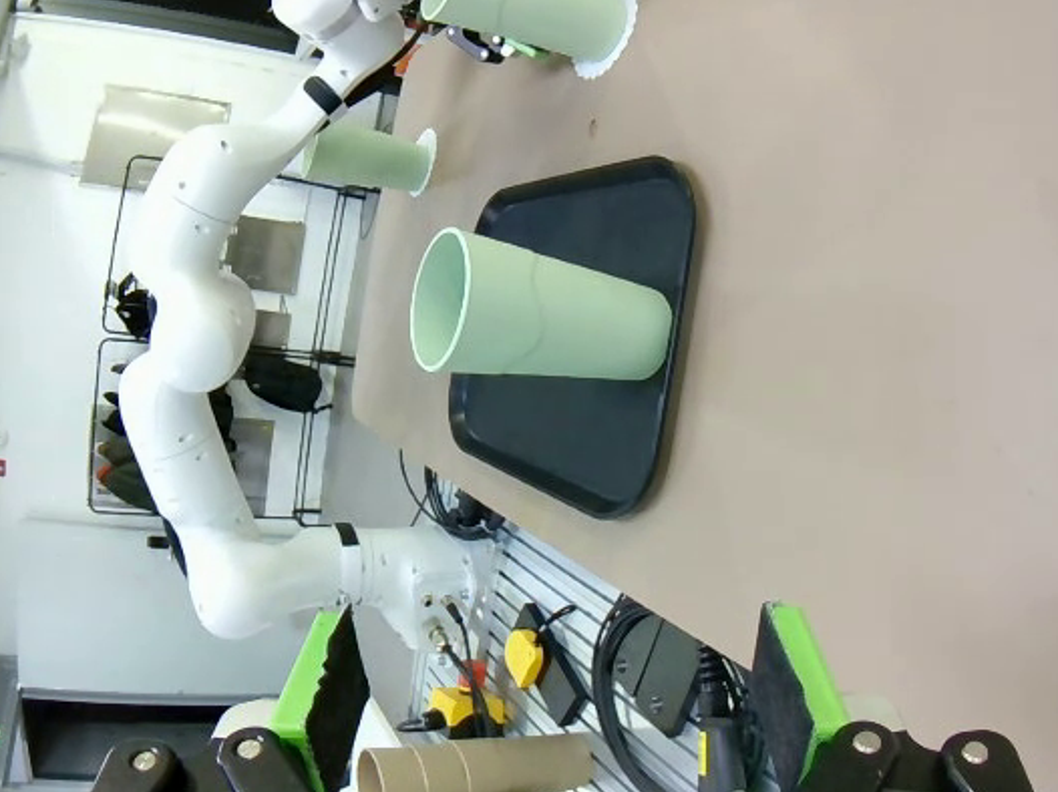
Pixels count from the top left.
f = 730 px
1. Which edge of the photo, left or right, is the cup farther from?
right
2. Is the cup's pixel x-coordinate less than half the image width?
yes
